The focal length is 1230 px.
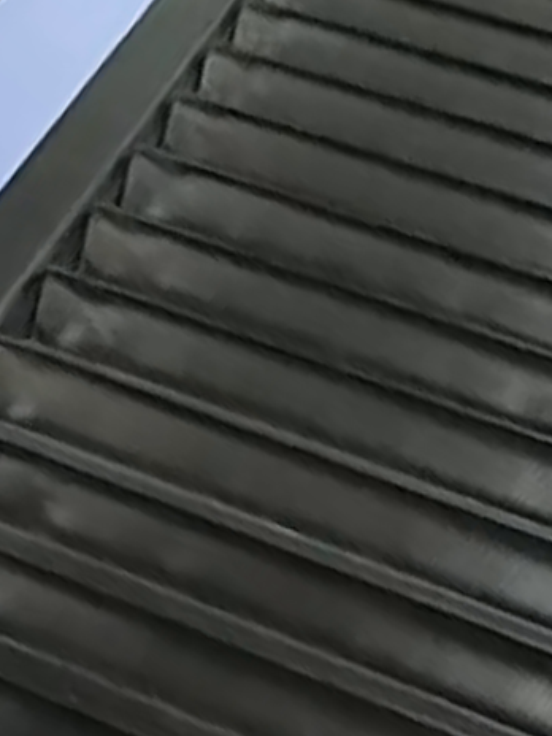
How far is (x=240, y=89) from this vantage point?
2.060ft

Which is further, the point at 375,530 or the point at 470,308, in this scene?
the point at 470,308

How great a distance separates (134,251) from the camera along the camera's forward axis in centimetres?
55.3

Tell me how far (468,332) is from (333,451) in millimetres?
81

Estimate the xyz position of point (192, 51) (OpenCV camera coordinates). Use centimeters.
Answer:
(-4.2, -15.8, 64.3)

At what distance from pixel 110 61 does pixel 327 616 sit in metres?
0.323

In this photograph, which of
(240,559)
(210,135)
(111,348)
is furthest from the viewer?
(210,135)

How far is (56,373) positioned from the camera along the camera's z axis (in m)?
0.506

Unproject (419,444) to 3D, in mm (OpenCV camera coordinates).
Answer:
(58, 32, 501)

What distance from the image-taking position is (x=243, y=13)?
65.9 centimetres

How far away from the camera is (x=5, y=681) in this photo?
0.423 m

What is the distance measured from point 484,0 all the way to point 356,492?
31.8cm

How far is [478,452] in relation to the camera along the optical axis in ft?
1.630

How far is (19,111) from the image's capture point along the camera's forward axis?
1.983ft

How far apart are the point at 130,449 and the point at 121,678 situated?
0.327 feet

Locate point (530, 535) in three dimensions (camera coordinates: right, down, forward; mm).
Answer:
(97, 64, 470)

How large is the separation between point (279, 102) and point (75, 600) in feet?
0.954

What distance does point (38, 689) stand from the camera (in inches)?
16.57

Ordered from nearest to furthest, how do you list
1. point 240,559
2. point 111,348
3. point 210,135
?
1. point 240,559
2. point 111,348
3. point 210,135

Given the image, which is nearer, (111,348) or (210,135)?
(111,348)

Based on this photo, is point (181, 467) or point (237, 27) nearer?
point (181, 467)

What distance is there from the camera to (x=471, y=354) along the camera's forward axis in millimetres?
520

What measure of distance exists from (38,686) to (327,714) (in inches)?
4.00
